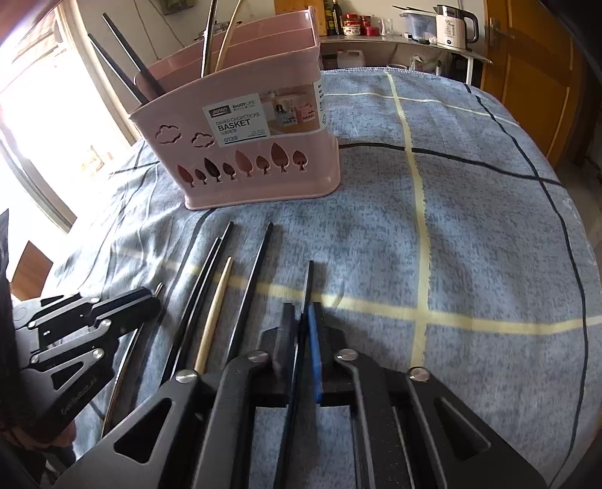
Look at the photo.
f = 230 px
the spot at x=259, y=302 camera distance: 0.14 metres.
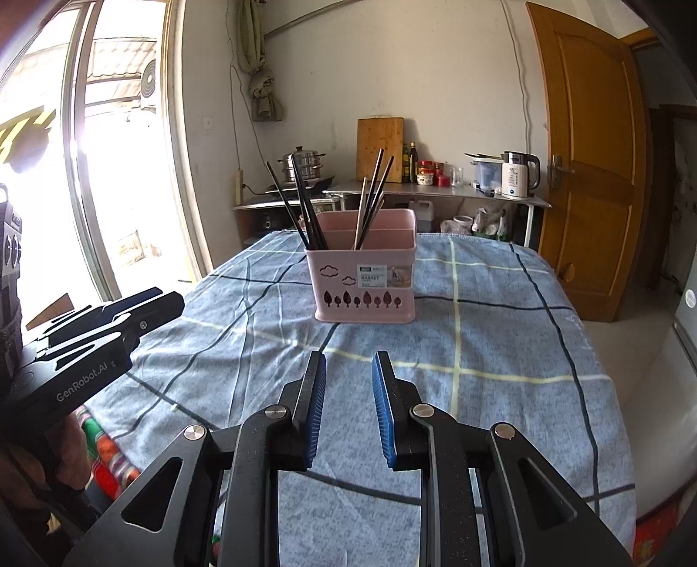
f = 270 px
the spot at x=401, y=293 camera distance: 0.36 metres.
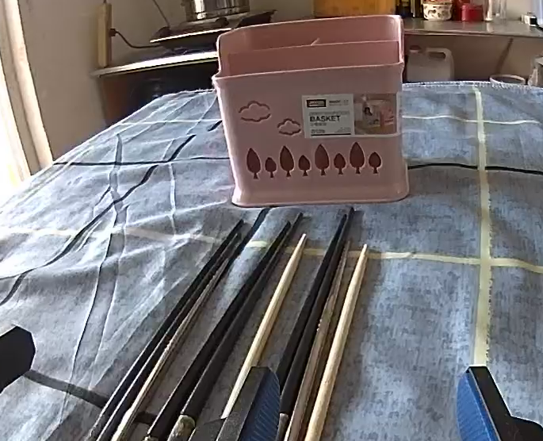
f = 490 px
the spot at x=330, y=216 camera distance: 0.37 metres.
